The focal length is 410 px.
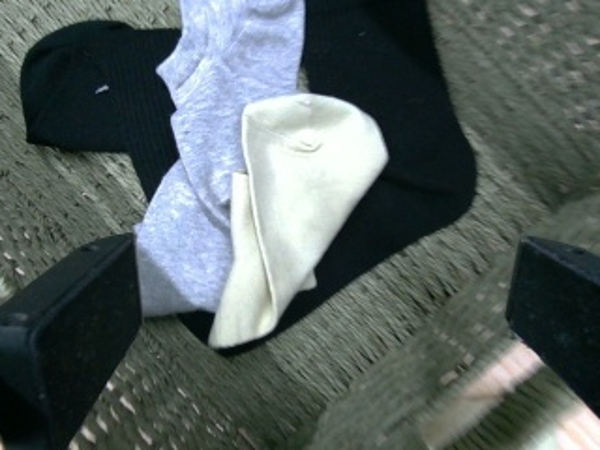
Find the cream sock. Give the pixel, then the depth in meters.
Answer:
(295, 197), 0.205 meters

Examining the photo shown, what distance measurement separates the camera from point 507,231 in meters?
0.227

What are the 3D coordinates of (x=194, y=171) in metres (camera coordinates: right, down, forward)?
(-0.051, -0.026, 0.193)

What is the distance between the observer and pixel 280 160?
20.7 cm

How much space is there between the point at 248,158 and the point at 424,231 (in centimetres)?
10.4

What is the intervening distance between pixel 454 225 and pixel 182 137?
0.152 m

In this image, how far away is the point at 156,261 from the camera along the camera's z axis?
0.212m

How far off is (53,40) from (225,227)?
146 millimetres

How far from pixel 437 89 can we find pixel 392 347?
14.5 cm

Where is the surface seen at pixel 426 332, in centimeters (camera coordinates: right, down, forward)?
(6.6, 5.7, 21.5)

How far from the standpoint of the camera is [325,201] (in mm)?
208

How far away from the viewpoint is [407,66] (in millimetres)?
223

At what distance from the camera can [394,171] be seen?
0.716ft

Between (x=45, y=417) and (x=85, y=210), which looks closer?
(x=45, y=417)

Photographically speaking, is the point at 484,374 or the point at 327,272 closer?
the point at 484,374

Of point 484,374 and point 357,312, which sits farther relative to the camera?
point 357,312

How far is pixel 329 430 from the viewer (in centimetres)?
20.8

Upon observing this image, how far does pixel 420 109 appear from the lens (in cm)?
22.2

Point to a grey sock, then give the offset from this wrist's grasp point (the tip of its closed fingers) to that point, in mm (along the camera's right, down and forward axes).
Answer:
(212, 141), offset (-49, -48, 89)
